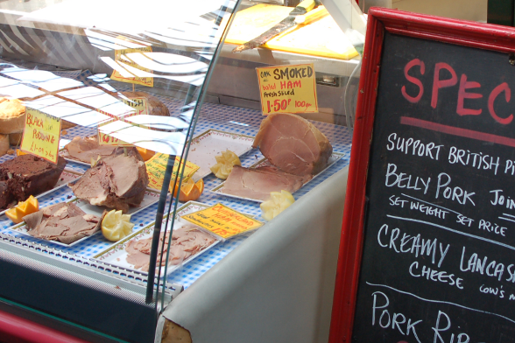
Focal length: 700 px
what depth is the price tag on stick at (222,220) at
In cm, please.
138.2

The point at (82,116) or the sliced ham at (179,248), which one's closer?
sliced ham at (179,248)

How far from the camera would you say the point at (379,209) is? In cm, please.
128.1

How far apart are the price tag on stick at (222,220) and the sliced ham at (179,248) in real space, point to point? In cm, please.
14.3

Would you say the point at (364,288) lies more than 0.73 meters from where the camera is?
yep

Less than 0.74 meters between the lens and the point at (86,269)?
nope

